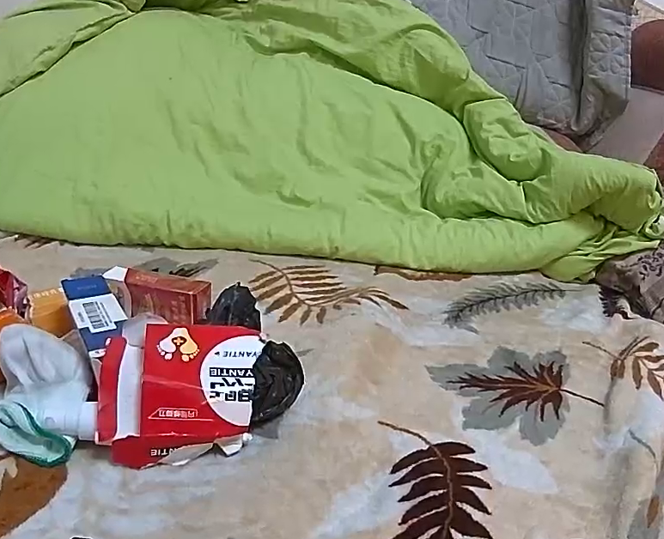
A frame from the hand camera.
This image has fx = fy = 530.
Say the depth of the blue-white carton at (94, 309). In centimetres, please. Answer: I'd say 33.6 cm.
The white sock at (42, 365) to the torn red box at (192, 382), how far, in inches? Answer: Looks like 4.2 in.
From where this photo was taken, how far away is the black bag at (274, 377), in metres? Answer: Depth: 0.312 m.
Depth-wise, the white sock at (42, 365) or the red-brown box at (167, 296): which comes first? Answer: The white sock.
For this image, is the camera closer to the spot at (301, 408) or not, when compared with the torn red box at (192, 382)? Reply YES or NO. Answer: NO
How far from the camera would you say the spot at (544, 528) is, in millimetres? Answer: The spot at (544, 528) sits about 248 mm away.
